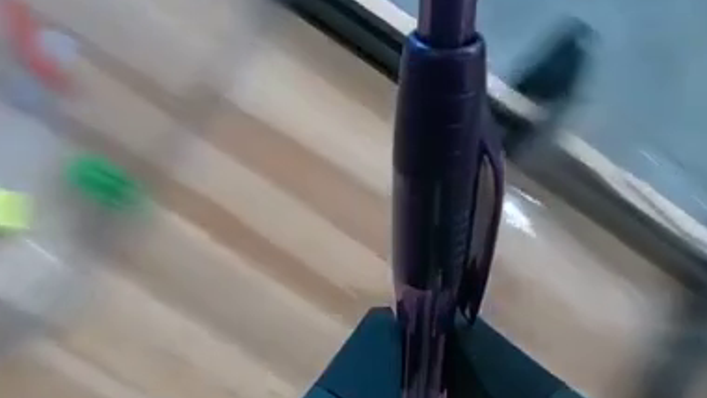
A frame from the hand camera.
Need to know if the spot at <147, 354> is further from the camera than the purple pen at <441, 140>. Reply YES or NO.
YES.
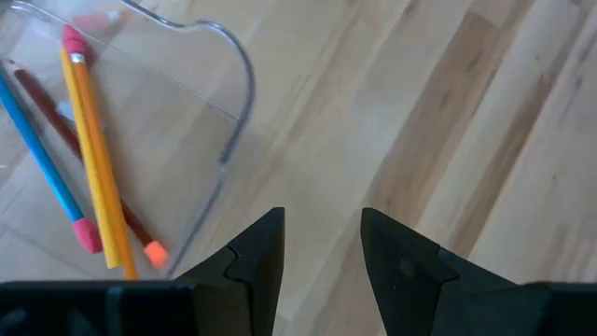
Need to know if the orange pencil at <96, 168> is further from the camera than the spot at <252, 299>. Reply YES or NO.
YES.
